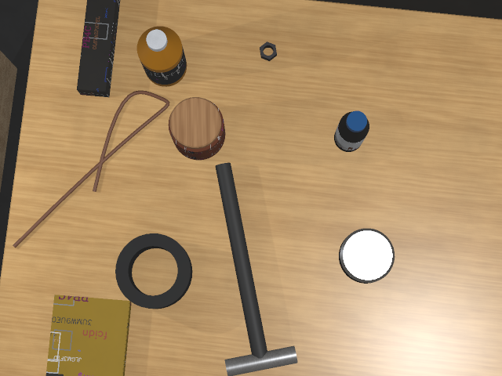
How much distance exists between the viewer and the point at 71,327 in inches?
63.42

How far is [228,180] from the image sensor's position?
1635 mm

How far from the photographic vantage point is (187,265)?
5.233 ft

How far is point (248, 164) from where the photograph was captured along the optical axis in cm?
166.4

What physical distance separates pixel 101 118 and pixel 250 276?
1.150 feet

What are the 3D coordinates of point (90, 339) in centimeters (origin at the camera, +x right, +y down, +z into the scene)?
(-24.8, 23.5, 160.8)

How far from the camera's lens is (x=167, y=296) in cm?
158.9

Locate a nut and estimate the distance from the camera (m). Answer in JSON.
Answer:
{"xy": [264, 47], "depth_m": 1.678}

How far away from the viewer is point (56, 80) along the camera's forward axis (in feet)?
5.521

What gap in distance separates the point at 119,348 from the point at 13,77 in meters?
1.063

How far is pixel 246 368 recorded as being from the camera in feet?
5.241

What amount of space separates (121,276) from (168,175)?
0.181 meters

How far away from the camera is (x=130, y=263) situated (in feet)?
5.280

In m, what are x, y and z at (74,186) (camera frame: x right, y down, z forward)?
(-0.280, -0.003, 1.654)

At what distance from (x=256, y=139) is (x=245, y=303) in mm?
265
